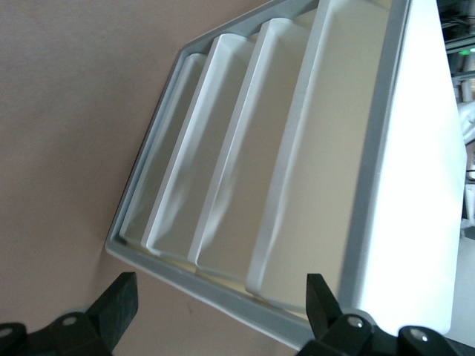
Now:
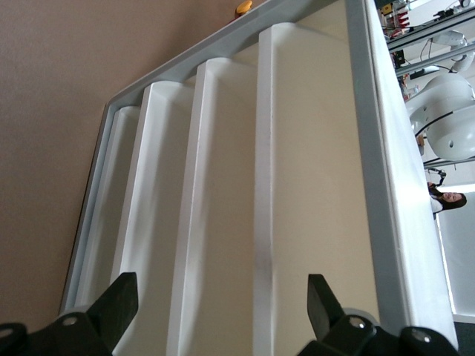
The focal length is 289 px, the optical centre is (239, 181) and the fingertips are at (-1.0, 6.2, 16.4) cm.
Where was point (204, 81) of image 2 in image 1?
[264, 39]
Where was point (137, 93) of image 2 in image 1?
[207, 42]
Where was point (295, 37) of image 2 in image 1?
[351, 5]
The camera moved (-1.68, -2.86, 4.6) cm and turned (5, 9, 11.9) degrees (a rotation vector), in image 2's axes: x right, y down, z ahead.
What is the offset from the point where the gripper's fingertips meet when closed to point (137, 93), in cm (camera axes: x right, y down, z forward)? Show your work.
Same point in image 1: (207, 42)
Lens distortion: small
Without the rotation = (207, 42) rotated by (-5, -9, -11.9) degrees = (136, 81)
Parallax in y = 81 - 93 = -12 px
Pixels from centre = 81 - 181 = -100 px
Depth = (focal length * move down - pixels from centre * move ahead) / parallax = (289 * (-2.86) - (-100) * 4.6) / (-12) = (-826.54 - (-460)) / (-12) = -366.54 / (-12) = 30.5 cm
Right of the camera = (x - centre x) * depth / focal length = (137 - 239) * 30.5 / 289 = -10.8 cm
Down from the camera = (y - centre y) * depth / focal length = (93 - 181) * 30.5 / 289 = -9.3 cm
From the fingertips = (right, down, depth) - fingertips = (-10.8, -9.3, 30.5) - (-1.0, 6.2, 16.4) = (-9.8, -15.5, 14.1) cm
Between the fingers? no
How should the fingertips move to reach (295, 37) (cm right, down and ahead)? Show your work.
Same point in image 1: (351, 5)
Lens distortion: small
Without the rotation = (351, 5) rotated by (-5, -9, -11.9) degrees = (265, 30)
Parallax in x = 265 - 295 = -30 px
Pixels from centre = 265 - 239 = 26 px
Depth = (focal length * move right - pixels from centre * move ahead) / parallax = (289 * (-1.68) - 26 * 4.6) / (-30) = (-485.52 - 119.6) / (-30) = -605.12 / (-30) = 20.2 cm
Right of the camera = (x - centre x) * depth / focal length = (295 - 239) * 20.2 / 289 = 3.9 cm
Down from the camera = (y - centre y) * depth / focal length = (37 - 181) * 20.2 / 289 = -10.1 cm
From the fingertips = (right, down, depth) - fingertips = (3.9, -10.1, 20.2) - (-1.0, 6.2, 16.4) = (4.9, -16.3, 3.8) cm
Between the fingers? no
